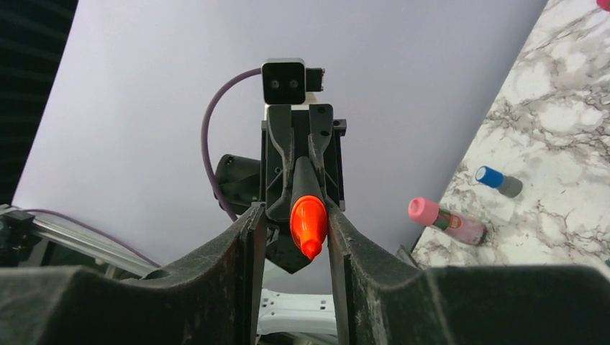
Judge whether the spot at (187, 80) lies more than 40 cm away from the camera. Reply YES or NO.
YES.
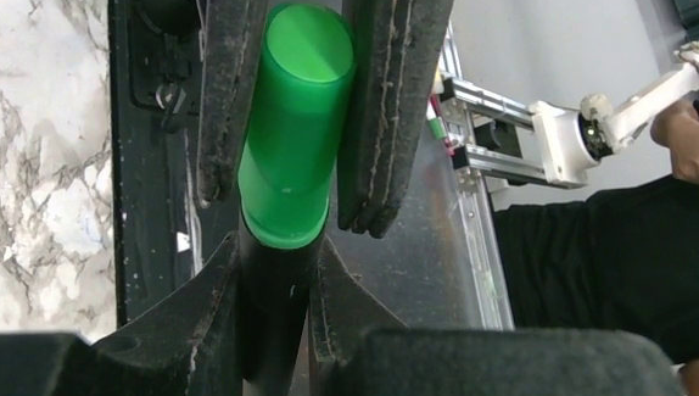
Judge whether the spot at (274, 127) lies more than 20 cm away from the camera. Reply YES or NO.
NO.
